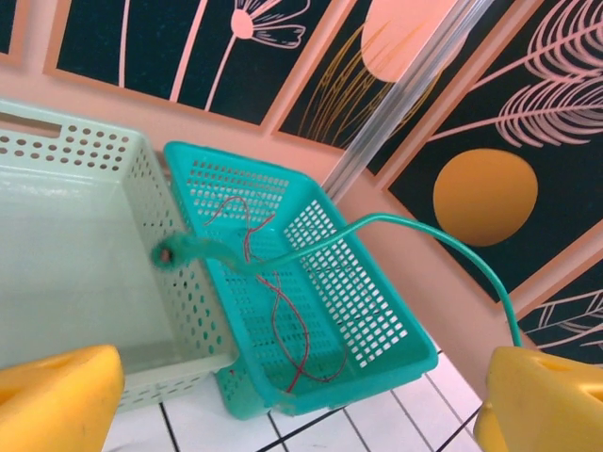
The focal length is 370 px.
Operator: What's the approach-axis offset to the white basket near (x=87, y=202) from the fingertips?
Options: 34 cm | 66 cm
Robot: 34 cm
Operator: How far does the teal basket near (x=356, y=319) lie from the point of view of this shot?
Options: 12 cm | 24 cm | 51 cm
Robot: 51 cm
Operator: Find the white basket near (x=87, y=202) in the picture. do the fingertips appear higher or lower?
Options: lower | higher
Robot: lower
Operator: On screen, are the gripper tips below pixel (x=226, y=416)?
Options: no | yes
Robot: no
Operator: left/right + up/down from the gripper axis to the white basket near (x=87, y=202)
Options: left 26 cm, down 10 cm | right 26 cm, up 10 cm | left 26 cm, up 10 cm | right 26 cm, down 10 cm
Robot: left 26 cm, down 10 cm
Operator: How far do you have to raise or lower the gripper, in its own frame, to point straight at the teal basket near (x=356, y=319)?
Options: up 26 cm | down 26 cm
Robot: down 26 cm
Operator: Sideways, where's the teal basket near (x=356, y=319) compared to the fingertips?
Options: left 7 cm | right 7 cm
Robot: right 7 cm
